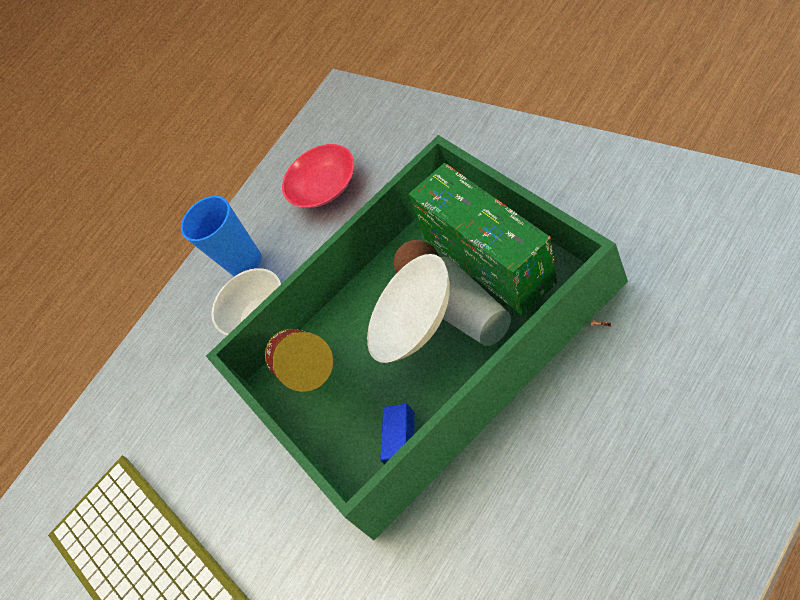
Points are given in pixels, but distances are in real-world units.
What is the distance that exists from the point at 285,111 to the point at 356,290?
1469 mm

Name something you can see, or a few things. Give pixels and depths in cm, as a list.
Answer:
- cup (225, 240): 117.1 cm

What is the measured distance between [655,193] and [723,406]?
0.285 m

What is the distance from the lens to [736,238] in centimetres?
98.4

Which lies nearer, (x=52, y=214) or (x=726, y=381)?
(x=726, y=381)

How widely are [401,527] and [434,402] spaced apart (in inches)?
5.72

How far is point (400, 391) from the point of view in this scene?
1.040m

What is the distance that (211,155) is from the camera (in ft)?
8.267

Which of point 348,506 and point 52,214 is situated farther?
point 52,214

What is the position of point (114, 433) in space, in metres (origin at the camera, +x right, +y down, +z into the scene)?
(-0.375, 0.175, 1.178)

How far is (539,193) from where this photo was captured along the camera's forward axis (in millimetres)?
1122

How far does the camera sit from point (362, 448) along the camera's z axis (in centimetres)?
101.9

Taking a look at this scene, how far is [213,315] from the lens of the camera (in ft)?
3.842

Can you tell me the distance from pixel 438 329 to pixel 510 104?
4.092 ft

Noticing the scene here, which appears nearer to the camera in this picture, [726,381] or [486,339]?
[726,381]

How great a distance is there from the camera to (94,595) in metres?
1.037

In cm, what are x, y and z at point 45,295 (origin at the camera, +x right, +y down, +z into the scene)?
(-97.5, -1.2, 246.9)

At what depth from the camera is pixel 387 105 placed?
4.324 ft
